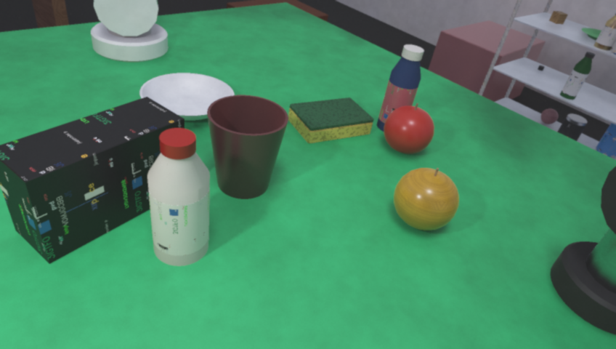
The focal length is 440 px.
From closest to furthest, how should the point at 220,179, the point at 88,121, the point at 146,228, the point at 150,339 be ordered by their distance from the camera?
the point at 150,339 → the point at 88,121 → the point at 146,228 → the point at 220,179

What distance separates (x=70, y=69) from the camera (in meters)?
0.722

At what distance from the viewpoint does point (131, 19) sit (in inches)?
29.20

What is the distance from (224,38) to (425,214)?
63.6 centimetres

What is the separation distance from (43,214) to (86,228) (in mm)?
51

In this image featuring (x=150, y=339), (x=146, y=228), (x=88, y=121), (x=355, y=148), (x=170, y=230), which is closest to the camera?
(x=150, y=339)

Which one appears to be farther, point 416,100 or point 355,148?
point 416,100

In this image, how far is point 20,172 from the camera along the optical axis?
1.183 ft

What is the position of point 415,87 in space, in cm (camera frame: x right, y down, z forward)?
(16.2, -13.1, 66.3)

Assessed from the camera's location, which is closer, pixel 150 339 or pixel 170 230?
pixel 150 339

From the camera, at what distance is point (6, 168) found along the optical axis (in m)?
0.368

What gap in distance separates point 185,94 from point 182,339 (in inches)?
17.21

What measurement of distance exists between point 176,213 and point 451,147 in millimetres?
473

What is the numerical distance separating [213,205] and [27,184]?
196mm

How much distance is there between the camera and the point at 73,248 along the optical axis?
1.394 ft

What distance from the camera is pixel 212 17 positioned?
1029mm

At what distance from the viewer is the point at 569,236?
56.1 centimetres

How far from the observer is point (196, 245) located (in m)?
0.426

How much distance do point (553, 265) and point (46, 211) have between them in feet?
1.725

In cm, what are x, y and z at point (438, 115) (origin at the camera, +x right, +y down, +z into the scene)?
(23.4, -10.5, 78.5)

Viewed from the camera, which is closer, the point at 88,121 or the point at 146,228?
the point at 88,121

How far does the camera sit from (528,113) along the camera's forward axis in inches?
77.48

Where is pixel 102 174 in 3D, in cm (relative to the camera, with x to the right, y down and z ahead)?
(-19.3, 0.0, 41.2)
